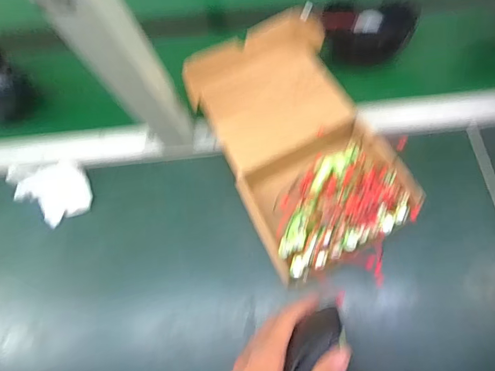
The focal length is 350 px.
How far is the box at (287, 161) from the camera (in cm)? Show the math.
Edge pixels: (249, 32), (361, 251)
True size ≈ 30.0 cm
Size in the image = √((361 - 249)² + (251 - 32)²) = 246 px
Distance = focal length × true size / size in the image = 350 × 30.0 / 246 = 42.7 cm
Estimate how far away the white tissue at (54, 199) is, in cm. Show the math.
Edge pixels: (6, 182), (90, 182)
True size ≈ 10.3 cm
Size in the image = 90 - 6 = 84 px
Distance = focal length × true size / size in the image = 350 × 10.3 / 84 = 42.9 cm
